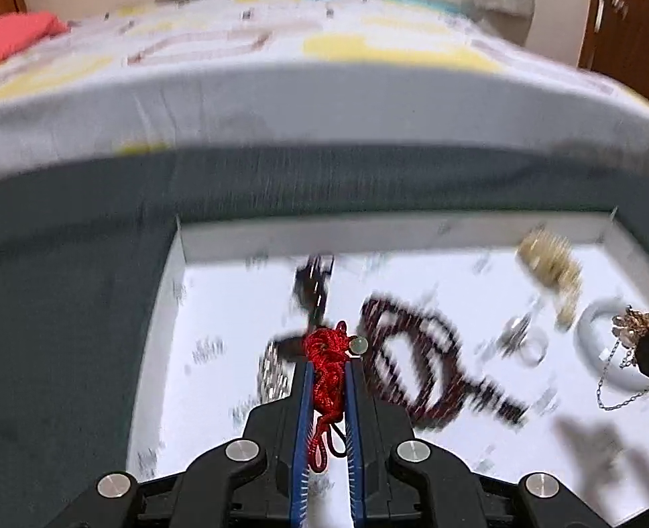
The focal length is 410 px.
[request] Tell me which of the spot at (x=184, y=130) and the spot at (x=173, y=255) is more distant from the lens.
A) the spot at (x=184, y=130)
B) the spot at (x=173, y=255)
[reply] A)
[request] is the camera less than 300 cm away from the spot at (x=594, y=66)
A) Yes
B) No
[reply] A)
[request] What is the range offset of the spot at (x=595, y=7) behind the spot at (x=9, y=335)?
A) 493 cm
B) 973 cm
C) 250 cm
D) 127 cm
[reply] D)
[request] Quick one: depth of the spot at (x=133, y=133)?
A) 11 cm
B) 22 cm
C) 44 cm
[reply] C)
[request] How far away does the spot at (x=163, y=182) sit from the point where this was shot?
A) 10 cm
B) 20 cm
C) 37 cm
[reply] C)
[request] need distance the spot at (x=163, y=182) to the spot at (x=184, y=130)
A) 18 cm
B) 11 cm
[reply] B)
